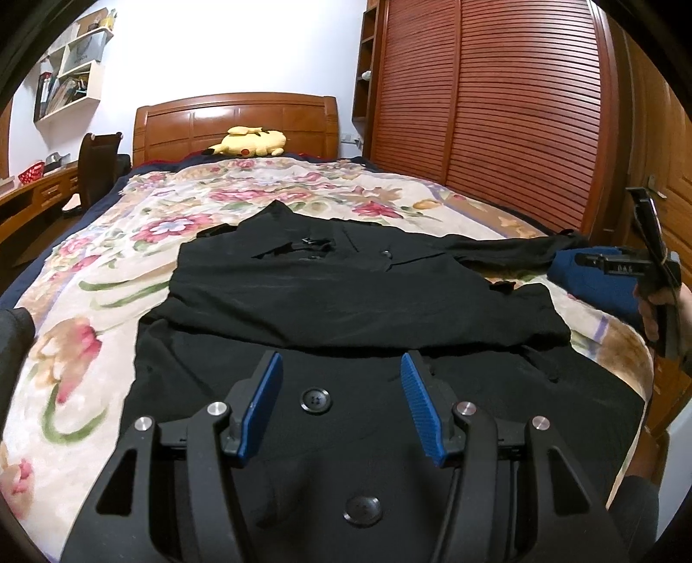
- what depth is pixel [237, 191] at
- 0.87 meters
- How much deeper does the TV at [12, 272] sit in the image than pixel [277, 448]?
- I don't see any TV in this image.
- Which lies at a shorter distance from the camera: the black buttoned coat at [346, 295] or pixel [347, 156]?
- the black buttoned coat at [346, 295]
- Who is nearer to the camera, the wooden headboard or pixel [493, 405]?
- pixel [493, 405]
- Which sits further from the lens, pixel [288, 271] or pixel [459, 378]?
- pixel [288, 271]
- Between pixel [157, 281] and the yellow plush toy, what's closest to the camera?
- pixel [157, 281]
